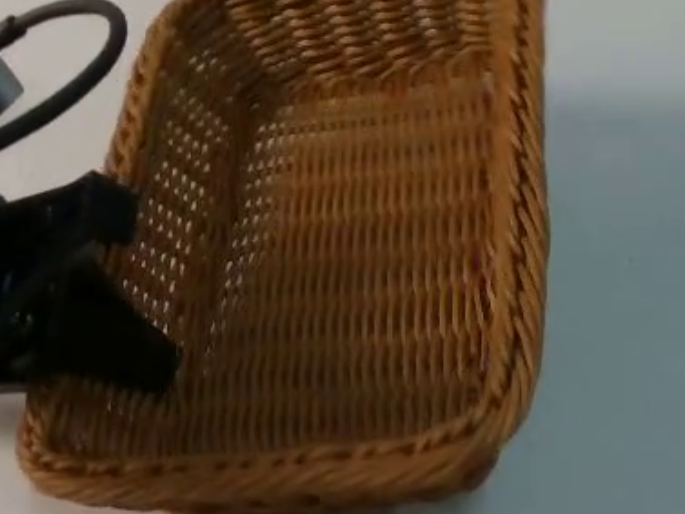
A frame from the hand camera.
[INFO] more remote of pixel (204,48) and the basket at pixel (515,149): pixel (204,48)
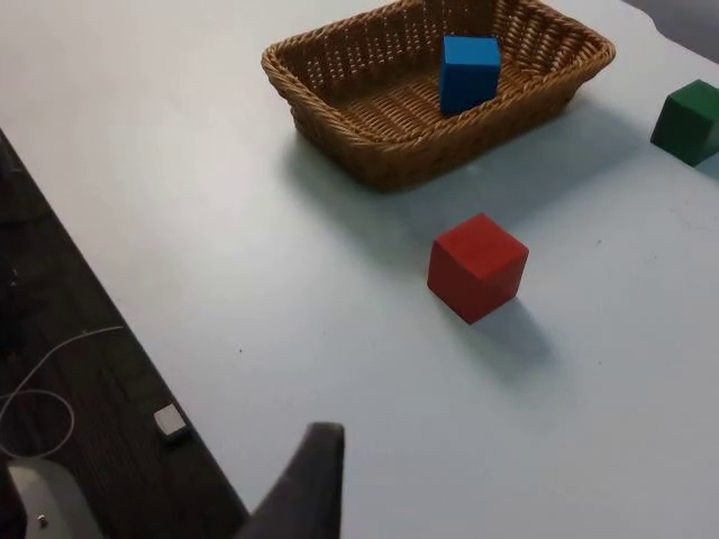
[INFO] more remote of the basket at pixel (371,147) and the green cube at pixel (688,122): green cube
